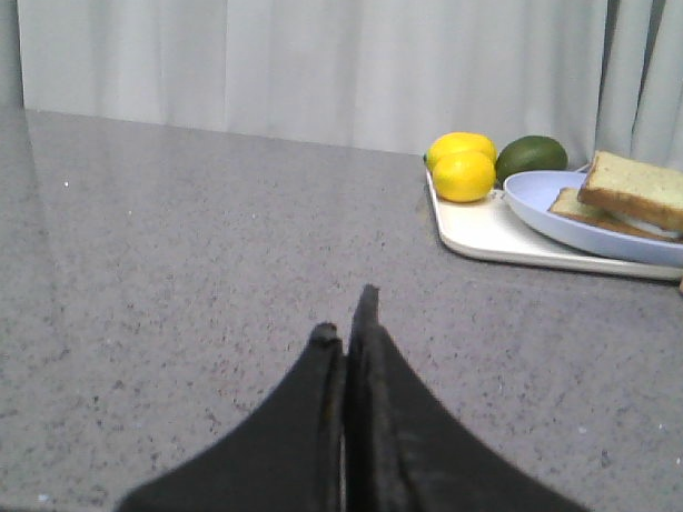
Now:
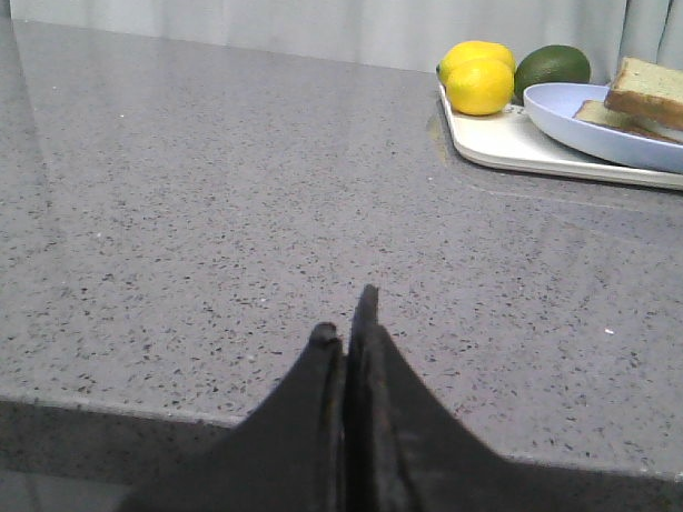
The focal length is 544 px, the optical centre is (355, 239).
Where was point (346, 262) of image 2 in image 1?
hidden
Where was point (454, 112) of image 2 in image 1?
[440, 200]
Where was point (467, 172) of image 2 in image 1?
[452, 263]
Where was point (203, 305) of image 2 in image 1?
[205, 410]
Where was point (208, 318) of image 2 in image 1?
[210, 423]
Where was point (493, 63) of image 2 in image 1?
[475, 156]
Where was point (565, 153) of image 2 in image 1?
[544, 243]
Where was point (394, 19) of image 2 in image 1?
[384, 109]
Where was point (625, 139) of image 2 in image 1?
[597, 234]
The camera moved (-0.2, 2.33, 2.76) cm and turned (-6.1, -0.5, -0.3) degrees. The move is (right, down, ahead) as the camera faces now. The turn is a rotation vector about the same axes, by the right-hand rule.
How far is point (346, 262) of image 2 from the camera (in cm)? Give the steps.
Same point in image 1: hidden, so can't triangulate
Estimated depth ≈ 28.2 cm
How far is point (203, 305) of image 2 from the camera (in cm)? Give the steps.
Same point in image 1: (205, 410)
Lens distortion: small
Without the rotation = (205, 410) rotated by (6.1, 0.5, 0.3) degrees = (213, 347)
Shift in y = 347 − 305 = 42 px
Pixels from centre = 347 − 239 = 108 px
Depth = (focal length × move down − pixels from centre × move ahead) ÷ shift = (544 × 2.33 − 108 × 2.76) ÷ 42 = (1267.52 − 298.08) ÷ 42 = 969.44 ÷ 42 = 23.1 cm
